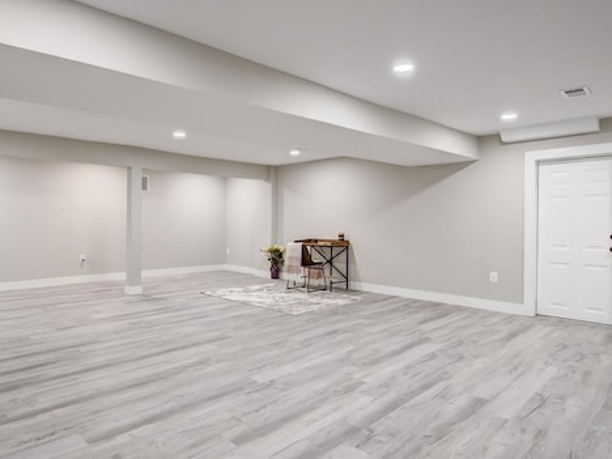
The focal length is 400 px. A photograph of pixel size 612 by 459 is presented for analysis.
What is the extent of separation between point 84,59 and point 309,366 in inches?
108

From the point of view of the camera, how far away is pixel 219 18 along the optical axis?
7.87 ft

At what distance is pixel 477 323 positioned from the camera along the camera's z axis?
16.5 ft

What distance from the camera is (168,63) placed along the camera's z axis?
8.37 ft

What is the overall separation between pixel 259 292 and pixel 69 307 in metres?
2.85

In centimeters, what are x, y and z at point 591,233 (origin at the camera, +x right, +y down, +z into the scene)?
(337, 4, 514)

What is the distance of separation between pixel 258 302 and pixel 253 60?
371 centimetres

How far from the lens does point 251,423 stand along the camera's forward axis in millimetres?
2433

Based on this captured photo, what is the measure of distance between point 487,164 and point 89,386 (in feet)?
18.0

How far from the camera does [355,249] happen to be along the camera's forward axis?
7365 mm

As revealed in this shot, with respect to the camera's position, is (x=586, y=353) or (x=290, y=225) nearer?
(x=586, y=353)

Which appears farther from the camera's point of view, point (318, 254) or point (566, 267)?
point (318, 254)

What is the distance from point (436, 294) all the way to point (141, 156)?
5.21 metres

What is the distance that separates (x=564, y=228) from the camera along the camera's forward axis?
210 inches

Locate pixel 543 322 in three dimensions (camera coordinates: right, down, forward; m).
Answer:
(2.84, 1.12, 5.19)

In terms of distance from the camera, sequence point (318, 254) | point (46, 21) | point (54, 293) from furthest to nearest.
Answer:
point (318, 254) → point (54, 293) → point (46, 21)

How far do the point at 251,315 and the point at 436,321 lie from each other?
7.42 ft

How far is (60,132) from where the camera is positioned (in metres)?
5.33

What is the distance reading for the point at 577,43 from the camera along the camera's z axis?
2875mm

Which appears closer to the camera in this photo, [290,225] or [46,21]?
[46,21]

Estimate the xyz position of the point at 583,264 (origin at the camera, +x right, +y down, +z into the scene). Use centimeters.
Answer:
(333, 42, 521)

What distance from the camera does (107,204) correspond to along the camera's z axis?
298 inches

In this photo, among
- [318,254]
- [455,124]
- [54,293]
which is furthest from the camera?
[318,254]
